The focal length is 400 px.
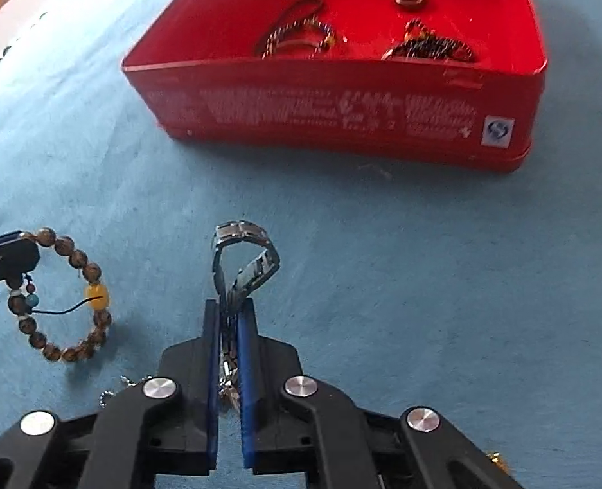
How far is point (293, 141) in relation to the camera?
0.762 ft

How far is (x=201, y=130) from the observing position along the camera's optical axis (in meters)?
0.249

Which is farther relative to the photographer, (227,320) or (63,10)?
(63,10)

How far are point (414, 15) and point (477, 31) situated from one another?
5.5cm

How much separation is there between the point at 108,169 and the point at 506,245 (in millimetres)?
270

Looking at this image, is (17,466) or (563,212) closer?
(17,466)

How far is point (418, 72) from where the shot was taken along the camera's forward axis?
15.9 centimetres

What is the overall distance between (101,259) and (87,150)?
11.6 centimetres

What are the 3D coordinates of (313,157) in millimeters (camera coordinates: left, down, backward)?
(-8, -51, -231)

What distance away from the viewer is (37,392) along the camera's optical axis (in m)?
0.197

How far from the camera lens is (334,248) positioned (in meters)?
0.202

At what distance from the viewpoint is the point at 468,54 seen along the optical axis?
236 millimetres

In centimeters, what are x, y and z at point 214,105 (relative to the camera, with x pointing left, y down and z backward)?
(5.1, -8.3, -22.3)

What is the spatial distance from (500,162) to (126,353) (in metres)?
0.229

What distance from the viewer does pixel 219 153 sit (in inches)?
9.84

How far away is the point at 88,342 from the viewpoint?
19.9cm

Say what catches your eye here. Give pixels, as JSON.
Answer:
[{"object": "silver metal wristwatch", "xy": [247, 260]}]

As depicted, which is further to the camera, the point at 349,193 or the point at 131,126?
the point at 131,126
